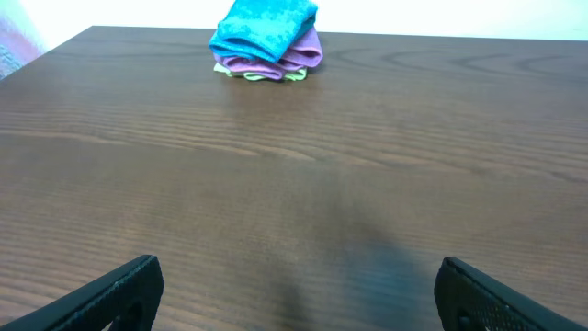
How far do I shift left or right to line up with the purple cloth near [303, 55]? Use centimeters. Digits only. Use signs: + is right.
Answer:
1.0
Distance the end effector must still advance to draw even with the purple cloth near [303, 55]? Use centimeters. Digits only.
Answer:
38.1
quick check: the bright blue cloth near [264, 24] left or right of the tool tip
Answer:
left
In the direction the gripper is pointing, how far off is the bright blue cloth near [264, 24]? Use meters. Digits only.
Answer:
0.362
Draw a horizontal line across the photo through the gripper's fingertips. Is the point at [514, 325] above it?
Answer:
no
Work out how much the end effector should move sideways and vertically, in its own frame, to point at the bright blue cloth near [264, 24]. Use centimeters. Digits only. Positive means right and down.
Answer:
-4.2, -6.8
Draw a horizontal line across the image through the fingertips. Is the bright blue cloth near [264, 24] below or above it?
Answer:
above
